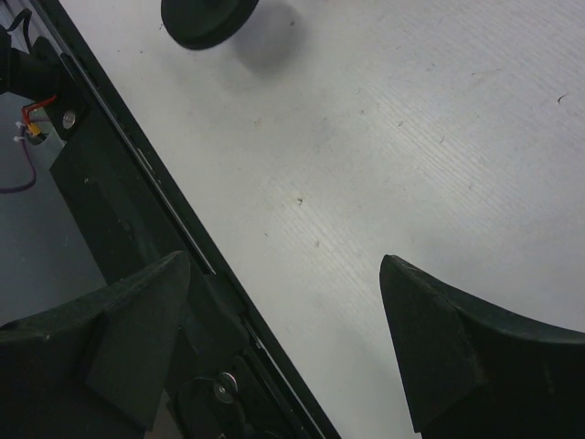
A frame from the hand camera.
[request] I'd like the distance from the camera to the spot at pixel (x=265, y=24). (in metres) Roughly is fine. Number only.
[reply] 0.39
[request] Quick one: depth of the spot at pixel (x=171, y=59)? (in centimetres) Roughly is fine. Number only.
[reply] 45
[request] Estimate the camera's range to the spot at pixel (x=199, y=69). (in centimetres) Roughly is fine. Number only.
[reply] 43
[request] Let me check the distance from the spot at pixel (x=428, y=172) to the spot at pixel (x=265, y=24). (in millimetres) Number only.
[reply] 243
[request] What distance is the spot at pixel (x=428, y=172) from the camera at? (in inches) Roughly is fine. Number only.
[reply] 12
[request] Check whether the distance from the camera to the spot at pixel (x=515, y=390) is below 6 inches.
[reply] yes
